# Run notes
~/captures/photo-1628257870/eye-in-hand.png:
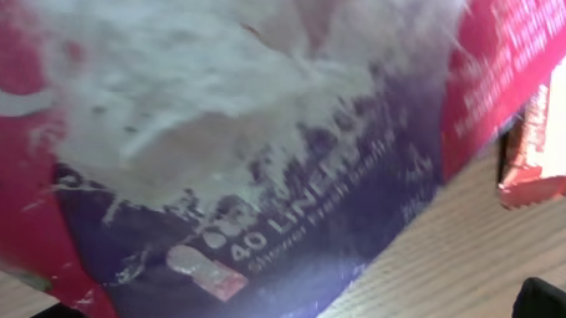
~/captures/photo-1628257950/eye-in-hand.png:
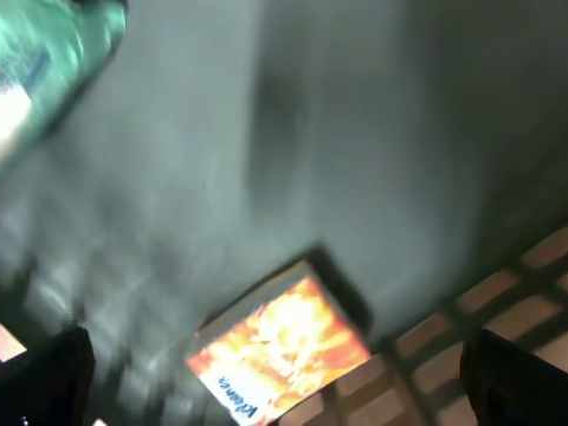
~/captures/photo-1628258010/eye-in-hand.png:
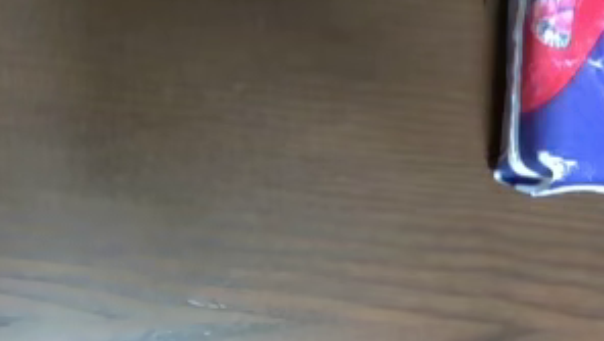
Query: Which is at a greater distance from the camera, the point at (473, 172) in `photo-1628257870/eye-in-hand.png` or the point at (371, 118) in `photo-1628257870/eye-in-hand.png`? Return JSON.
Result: {"estimate": "point at (473, 172) in `photo-1628257870/eye-in-hand.png`"}
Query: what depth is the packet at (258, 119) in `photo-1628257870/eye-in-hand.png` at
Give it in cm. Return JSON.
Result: {"estimate_cm": 6.2}
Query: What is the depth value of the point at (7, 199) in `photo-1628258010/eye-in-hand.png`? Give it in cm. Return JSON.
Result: {"estimate_cm": 25.5}
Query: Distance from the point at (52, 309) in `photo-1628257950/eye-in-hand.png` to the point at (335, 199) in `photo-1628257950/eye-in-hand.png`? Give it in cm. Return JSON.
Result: {"estimate_cm": 16.4}
